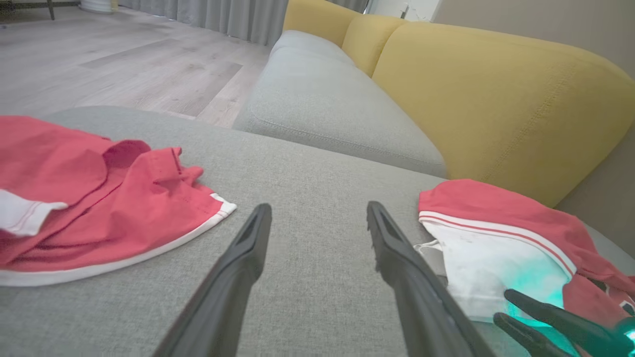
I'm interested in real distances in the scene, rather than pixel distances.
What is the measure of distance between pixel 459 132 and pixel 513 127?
0.499 ft

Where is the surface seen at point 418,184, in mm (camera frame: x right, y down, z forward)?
(162, -9, 386)

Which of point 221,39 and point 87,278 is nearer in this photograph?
point 87,278

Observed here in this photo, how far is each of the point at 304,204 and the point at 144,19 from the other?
11.358ft

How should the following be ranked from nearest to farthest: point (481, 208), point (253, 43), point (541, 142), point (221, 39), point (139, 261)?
point (139, 261)
point (481, 208)
point (541, 142)
point (221, 39)
point (253, 43)

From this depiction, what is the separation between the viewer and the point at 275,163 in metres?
0.315

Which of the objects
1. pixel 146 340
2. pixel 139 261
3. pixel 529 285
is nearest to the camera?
pixel 146 340

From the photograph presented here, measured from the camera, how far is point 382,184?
1.138ft

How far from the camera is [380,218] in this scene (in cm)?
9.3

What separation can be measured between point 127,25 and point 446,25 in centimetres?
270.5

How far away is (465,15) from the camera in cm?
123.1

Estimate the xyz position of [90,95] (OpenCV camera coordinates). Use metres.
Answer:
(-0.996, -0.413, 1.015)

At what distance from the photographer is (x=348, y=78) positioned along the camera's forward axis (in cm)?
94.6

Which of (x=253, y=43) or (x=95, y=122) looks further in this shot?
(x=253, y=43)

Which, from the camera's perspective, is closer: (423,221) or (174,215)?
(174,215)

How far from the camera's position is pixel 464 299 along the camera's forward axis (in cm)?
19.2

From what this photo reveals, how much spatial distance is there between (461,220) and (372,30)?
1746mm

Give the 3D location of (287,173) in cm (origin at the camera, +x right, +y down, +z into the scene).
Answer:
(-3.7, -2.0, 30.0)

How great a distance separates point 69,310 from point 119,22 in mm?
3116

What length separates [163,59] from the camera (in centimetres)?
164.2

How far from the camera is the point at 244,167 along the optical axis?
288 mm

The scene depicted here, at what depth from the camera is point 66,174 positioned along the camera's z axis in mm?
186

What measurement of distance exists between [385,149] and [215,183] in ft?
1.422
